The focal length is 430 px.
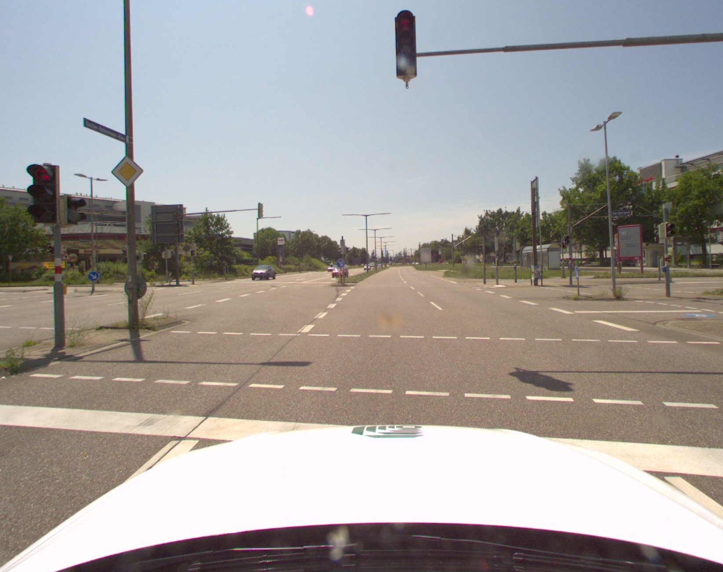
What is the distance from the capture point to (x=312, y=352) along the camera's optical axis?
299 inches

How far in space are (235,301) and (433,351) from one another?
13318 millimetres

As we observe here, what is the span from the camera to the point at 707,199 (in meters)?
38.9

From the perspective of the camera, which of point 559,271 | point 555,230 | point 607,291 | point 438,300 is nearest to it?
point 438,300

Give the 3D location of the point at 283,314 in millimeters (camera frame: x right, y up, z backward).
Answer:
(-2436, -871, -13637)

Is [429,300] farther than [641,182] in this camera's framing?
No

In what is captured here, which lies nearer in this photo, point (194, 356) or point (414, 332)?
point (194, 356)

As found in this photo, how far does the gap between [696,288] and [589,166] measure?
4572 centimetres

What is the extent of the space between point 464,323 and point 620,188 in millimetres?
61835

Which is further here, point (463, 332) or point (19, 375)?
point (463, 332)

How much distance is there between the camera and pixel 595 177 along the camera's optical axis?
57.9 meters

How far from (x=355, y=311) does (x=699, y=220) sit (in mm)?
43738

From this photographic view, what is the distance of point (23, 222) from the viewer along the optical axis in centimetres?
4695

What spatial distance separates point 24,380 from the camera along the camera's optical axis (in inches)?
245

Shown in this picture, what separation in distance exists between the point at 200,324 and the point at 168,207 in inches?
1091

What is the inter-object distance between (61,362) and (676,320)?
1332cm

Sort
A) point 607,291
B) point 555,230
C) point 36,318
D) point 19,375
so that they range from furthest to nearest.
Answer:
point 555,230, point 607,291, point 36,318, point 19,375

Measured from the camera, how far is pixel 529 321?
1080 centimetres

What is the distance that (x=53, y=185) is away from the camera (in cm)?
844

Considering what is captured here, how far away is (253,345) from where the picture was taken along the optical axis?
8500mm

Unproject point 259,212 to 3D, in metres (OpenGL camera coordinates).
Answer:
(-8.28, 5.96, -35.02)

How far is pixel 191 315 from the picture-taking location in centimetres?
1384

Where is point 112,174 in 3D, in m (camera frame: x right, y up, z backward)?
(-6.28, 2.78, -10.95)
